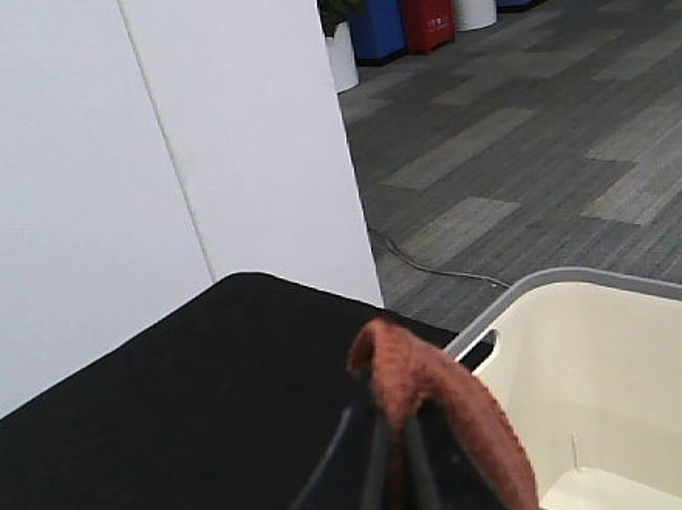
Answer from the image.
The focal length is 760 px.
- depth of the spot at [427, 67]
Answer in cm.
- 488.0 centimetres
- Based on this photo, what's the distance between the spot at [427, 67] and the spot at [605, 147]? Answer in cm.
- 199.9 centimetres
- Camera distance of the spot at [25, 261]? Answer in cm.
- 102.9 centimetres
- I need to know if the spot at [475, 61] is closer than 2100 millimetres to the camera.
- no
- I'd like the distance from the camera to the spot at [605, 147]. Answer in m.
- 3.111 metres
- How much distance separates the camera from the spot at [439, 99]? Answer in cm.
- 419.3 centimetres
